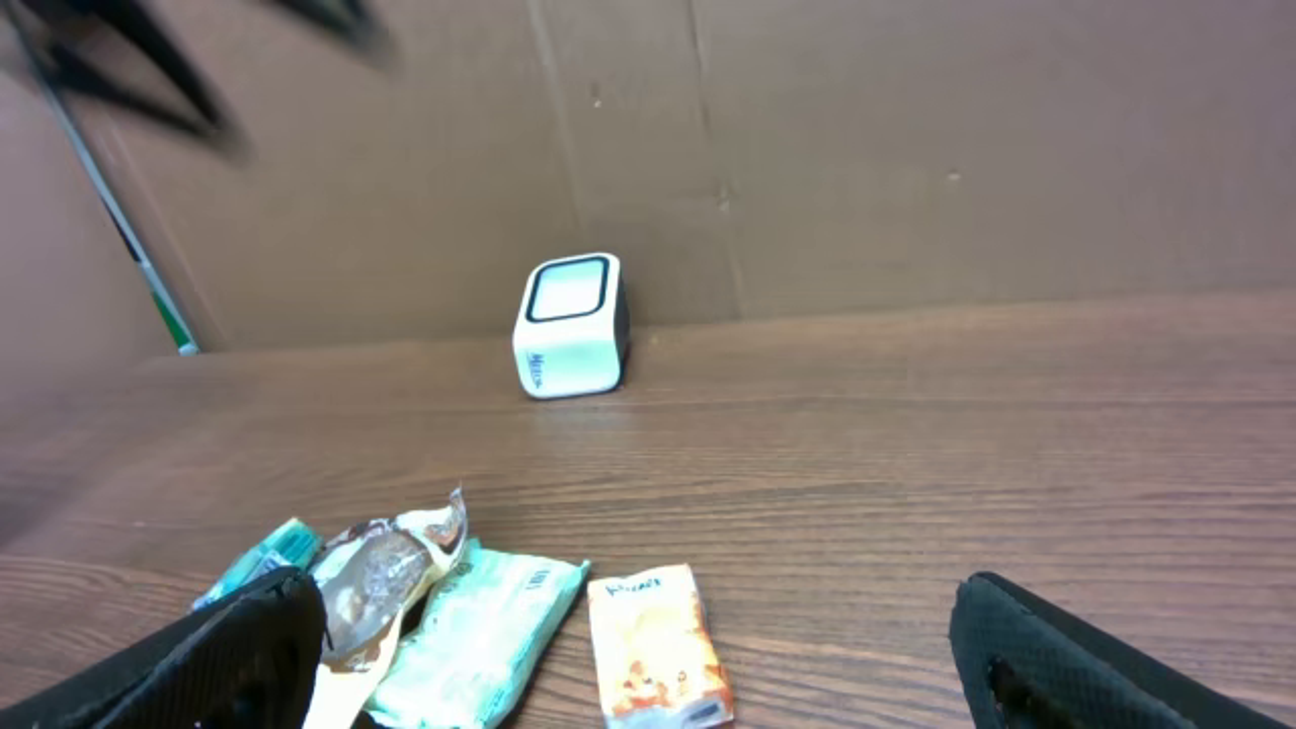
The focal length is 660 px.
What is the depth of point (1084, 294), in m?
0.53
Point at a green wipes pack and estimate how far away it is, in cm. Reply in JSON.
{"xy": [456, 679], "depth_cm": 28.4}
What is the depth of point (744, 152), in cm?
57.1
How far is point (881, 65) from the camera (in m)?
0.51
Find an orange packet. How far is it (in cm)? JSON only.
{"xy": [663, 681], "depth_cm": 26.3}
